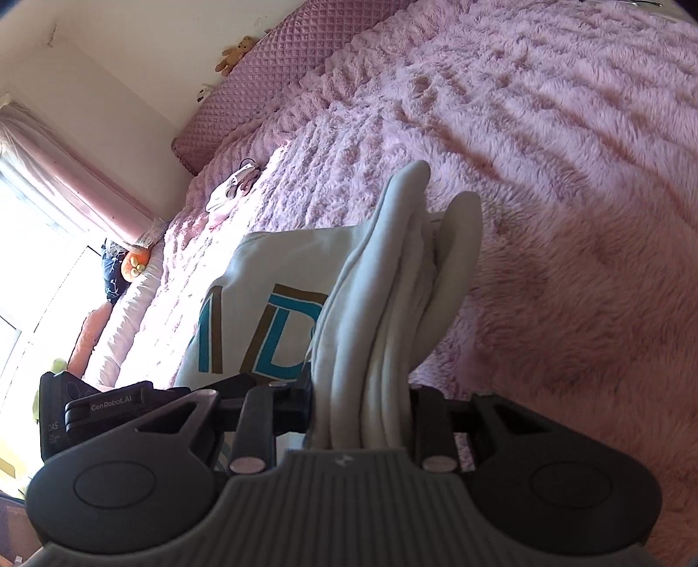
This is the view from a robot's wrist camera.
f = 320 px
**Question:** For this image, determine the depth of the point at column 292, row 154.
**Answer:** ~109.8 centimetres

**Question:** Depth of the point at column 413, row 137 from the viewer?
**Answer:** ~43.6 centimetres

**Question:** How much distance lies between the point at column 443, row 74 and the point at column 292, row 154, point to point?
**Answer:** ~66.0 centimetres

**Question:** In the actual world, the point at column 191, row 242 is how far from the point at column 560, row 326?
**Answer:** ~153.0 centimetres

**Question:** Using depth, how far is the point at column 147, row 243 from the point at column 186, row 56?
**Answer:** ~135.8 centimetres

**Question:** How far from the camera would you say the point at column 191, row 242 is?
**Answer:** ~141.3 centimetres

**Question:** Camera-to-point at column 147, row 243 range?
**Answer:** ~153.5 centimetres

